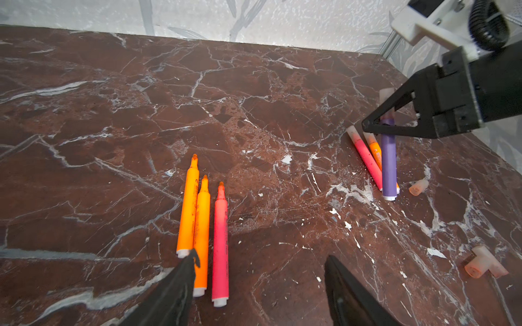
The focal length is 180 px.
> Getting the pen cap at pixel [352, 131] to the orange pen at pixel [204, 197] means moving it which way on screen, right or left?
Left
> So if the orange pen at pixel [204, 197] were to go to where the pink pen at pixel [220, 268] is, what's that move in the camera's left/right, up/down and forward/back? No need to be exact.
Right: 27 mm, down: 59 mm, back: 37 mm
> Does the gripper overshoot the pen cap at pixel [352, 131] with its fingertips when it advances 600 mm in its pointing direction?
Yes
